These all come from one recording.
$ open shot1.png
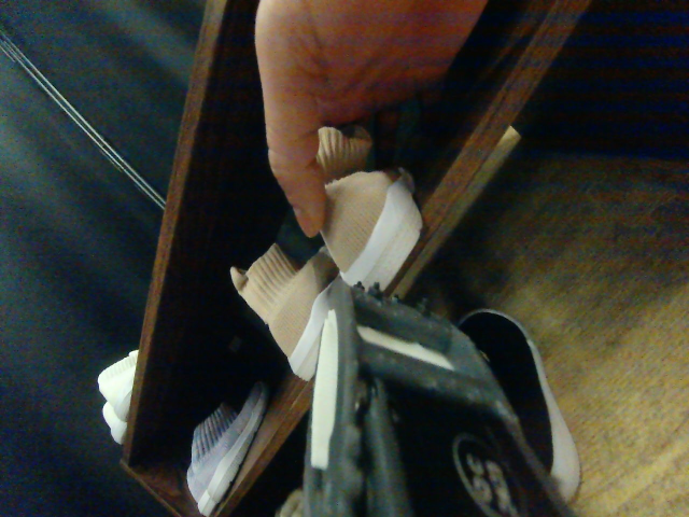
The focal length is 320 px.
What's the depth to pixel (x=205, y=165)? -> 209 mm
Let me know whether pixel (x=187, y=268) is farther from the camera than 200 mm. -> yep
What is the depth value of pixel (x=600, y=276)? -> 189 mm
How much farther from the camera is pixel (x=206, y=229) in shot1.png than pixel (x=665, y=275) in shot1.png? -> 89 mm
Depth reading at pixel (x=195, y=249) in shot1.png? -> 246 mm
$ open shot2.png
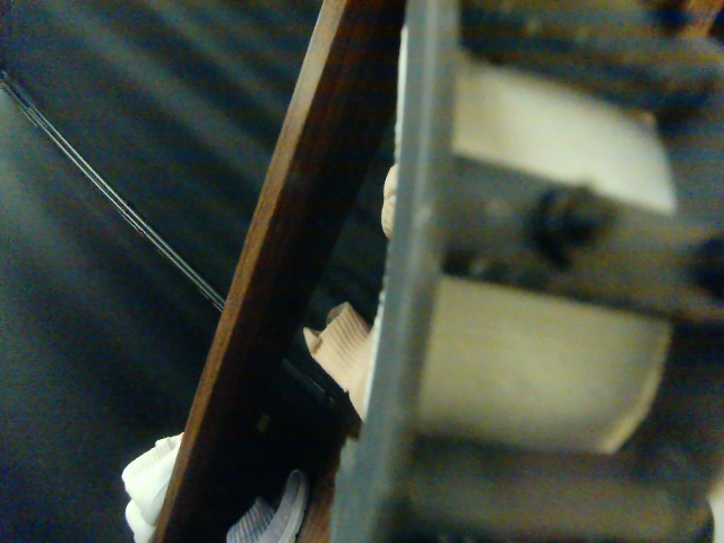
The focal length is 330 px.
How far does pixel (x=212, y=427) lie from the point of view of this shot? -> 266 mm
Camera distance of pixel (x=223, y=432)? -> 283 mm
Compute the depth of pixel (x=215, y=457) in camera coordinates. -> 293 mm
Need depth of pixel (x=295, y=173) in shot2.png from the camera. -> 201 mm
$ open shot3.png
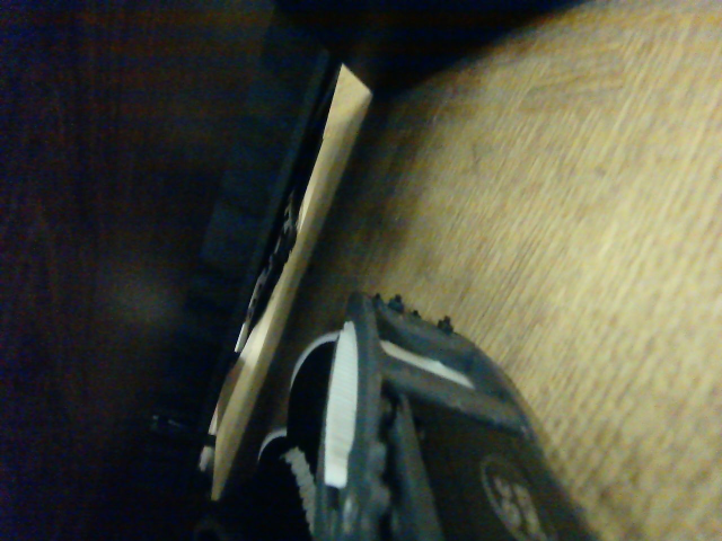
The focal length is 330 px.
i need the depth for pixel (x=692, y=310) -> 53 mm
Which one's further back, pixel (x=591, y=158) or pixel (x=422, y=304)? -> pixel (x=422, y=304)
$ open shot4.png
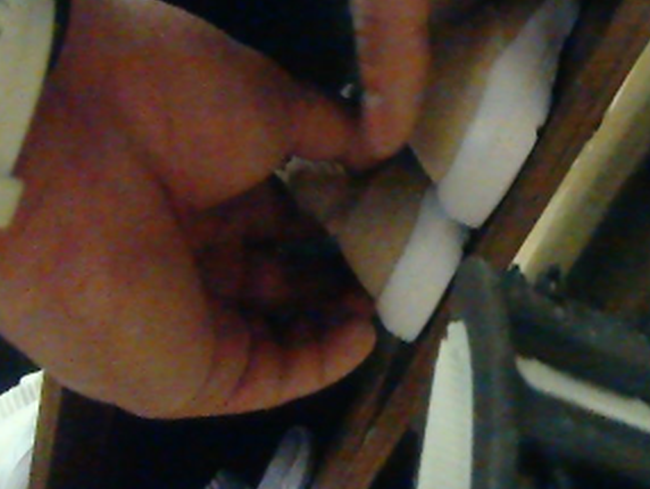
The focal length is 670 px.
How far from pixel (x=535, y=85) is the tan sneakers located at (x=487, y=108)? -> 13 mm
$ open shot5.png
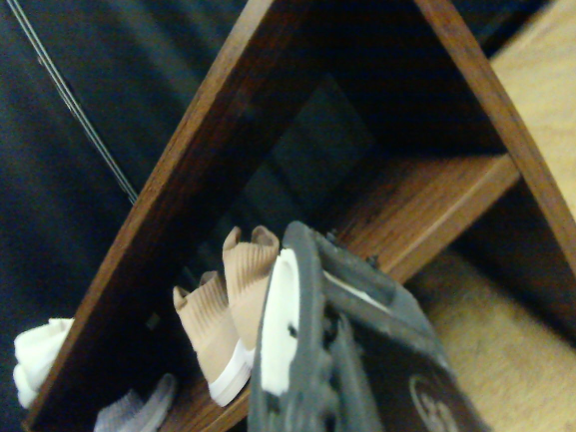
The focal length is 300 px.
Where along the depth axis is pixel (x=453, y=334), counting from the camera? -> 271 mm
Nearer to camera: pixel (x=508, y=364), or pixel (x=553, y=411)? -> pixel (x=553, y=411)
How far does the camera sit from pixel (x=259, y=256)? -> 220 mm
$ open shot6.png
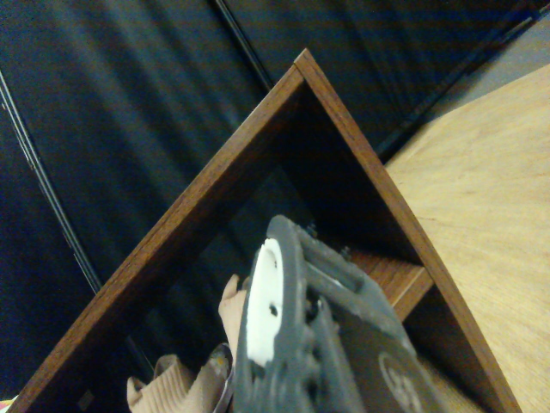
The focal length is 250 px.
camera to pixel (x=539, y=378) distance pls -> 190 mm
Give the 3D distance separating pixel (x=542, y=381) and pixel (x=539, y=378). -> 3 mm
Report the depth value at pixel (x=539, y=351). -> 205 mm
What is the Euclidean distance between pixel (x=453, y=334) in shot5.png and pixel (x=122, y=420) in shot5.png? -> 358 mm
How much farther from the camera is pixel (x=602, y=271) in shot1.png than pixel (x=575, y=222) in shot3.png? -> 113 mm
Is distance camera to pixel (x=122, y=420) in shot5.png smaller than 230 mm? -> nope
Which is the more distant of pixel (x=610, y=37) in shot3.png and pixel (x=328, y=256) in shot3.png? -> pixel (x=328, y=256) in shot3.png
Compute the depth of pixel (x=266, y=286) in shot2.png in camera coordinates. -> 229 mm
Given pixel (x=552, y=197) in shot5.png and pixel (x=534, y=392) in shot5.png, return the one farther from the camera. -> pixel (x=534, y=392) in shot5.png
